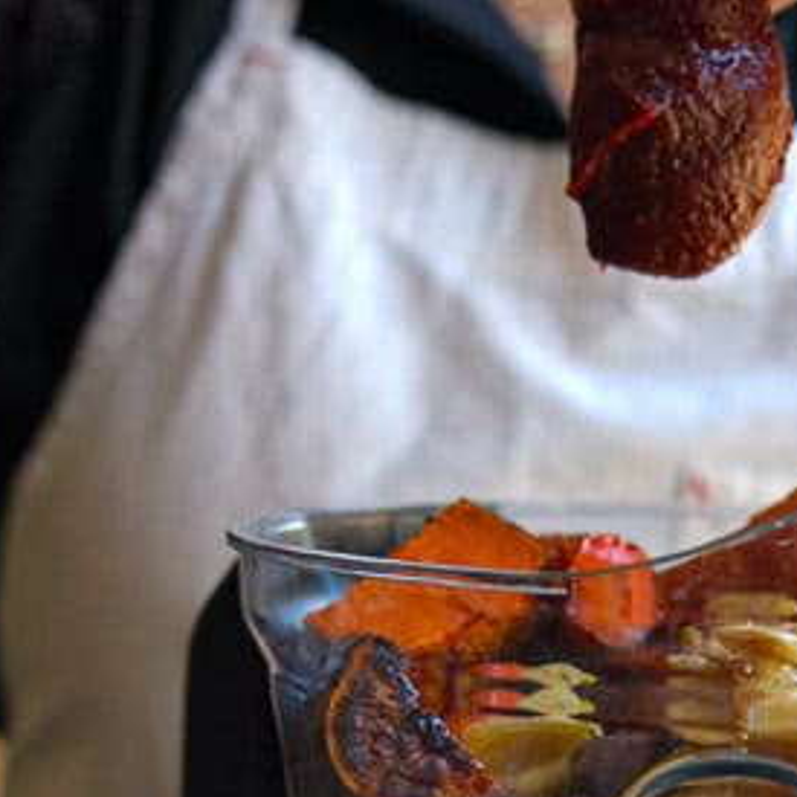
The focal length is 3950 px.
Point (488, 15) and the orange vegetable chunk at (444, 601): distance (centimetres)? 43.1 cm.
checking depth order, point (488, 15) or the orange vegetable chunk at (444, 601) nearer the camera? The orange vegetable chunk at (444, 601).
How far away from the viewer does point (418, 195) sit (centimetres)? 113.0 cm.
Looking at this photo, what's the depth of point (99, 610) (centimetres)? 112.1 cm.
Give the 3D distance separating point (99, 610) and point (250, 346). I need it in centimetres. 8.6 cm.
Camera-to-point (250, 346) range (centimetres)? 112.2 cm.
